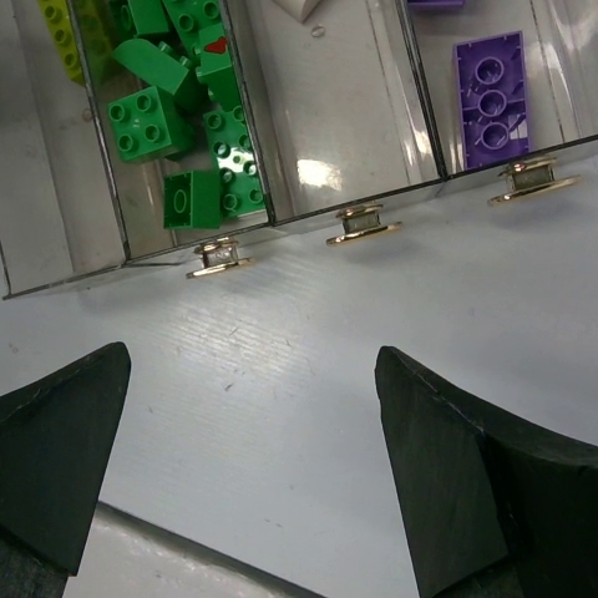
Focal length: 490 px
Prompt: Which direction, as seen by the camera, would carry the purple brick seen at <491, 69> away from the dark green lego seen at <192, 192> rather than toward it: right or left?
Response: right

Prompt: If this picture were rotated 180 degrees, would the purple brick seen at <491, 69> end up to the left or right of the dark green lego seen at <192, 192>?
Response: left

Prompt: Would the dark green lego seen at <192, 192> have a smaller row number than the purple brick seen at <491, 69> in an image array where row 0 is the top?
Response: no

